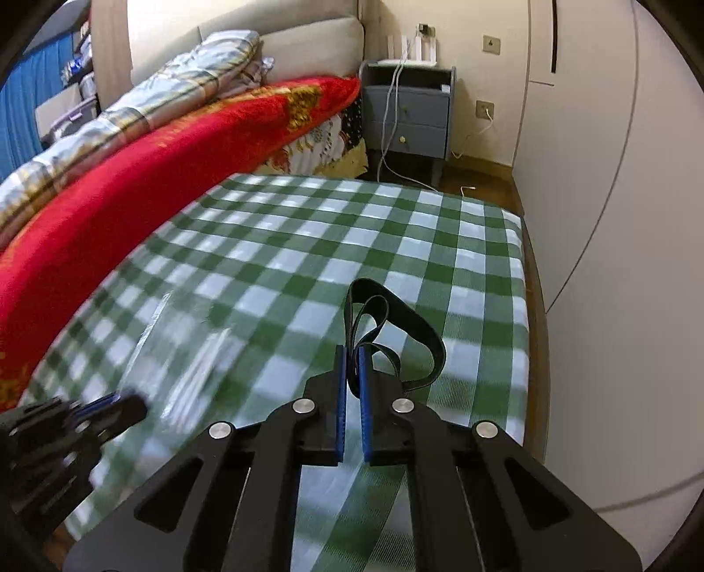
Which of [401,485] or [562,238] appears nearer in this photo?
[401,485]

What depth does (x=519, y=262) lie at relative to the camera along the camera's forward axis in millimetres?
244

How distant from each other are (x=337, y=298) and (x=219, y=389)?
12.3 centimetres

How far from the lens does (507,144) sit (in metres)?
0.985

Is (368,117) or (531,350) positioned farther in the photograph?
(368,117)

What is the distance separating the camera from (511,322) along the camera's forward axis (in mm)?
198

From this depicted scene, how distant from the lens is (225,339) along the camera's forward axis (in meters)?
0.208

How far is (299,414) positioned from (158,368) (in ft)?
0.645

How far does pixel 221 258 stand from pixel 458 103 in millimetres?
1229

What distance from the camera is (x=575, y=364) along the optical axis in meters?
0.329

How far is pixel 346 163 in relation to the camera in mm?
854

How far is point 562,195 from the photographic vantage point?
1.590ft

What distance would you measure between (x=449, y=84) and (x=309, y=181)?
78.6 centimetres

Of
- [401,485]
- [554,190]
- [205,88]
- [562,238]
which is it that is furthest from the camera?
[205,88]

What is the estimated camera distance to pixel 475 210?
12.63 inches

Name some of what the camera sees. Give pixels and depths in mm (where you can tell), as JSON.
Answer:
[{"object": "matt black cloth strap", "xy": [396, 321]}, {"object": "matt grey nightstand", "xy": [409, 119], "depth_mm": 807}, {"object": "plush red blanket", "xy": [132, 176], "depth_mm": 273}]

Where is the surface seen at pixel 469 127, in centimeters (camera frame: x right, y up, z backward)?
(55.1, 75.8, -101.2)

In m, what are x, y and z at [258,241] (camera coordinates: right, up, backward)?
(-0.107, 0.055, -0.298)
